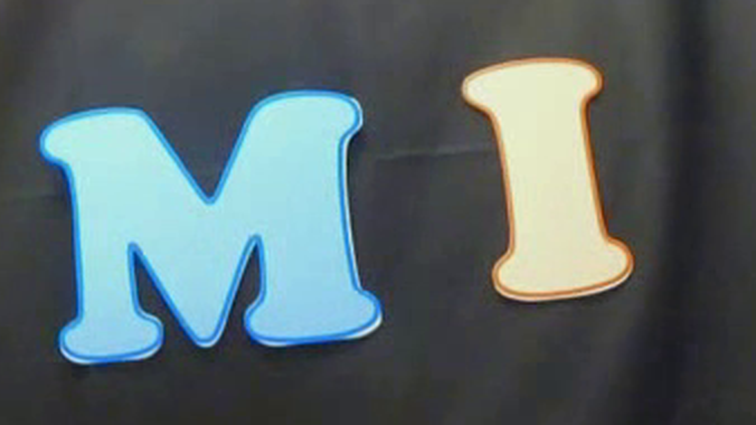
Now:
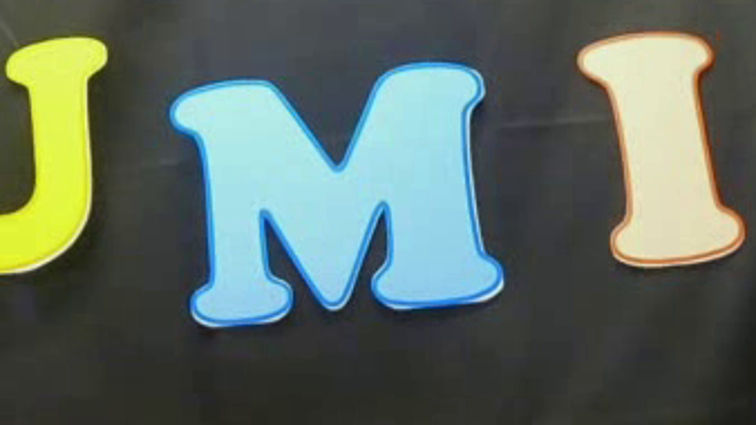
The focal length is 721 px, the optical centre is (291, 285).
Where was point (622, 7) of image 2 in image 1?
[510, 33]
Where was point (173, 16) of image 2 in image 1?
[48, 42]
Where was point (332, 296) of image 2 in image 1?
[203, 332]
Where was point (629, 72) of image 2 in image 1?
[514, 100]
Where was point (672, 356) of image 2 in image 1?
[559, 391]
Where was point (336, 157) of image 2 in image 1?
[208, 189]
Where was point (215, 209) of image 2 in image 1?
[84, 241]
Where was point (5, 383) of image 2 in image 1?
out of view
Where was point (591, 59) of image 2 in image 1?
[475, 86]
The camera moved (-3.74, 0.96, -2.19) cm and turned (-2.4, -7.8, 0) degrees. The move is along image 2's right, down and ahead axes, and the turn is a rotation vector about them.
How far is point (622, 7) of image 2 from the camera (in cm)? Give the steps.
In image 1: (510, 33)
Lens distortion: too large to triangulate
Depth by eye: about 75.1 cm
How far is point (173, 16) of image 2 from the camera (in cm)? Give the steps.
In image 1: (48, 42)
Lens distortion: too large to triangulate
Depth by eye: about 81.3 cm
